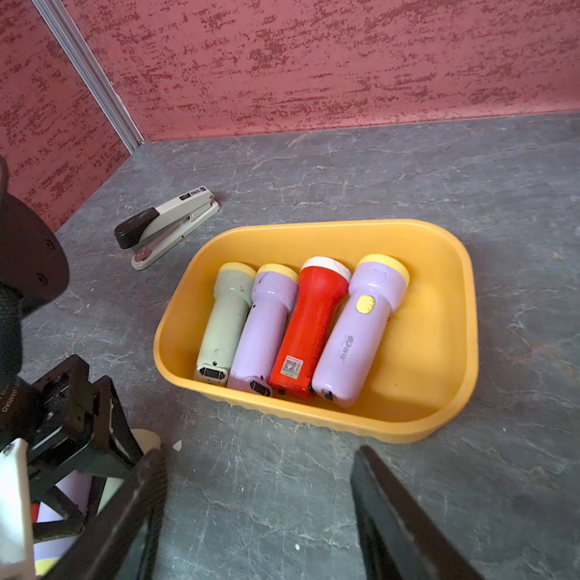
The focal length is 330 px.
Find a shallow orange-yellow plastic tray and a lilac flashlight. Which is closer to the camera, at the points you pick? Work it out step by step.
Shallow orange-yellow plastic tray: at (419, 385), depth: about 25.2 cm
Lilac flashlight: at (274, 291), depth: about 30.4 cm
Depths: 25.2 < 30.4
Answer: shallow orange-yellow plastic tray
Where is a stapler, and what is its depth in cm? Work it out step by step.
Position in the image: (158, 228)
Opposite edges: (130, 247), (212, 194)
Size in the image = sqrt((212 - 130)^2 + (247 - 194)^2) = 98 px
Physical size: about 13.8 cm
Distance = focal length * physical size / size in the image = 330 * 13.8 / 98 = 46.5 cm
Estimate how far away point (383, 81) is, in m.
0.462
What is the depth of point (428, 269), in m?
0.279
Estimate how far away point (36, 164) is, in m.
0.665
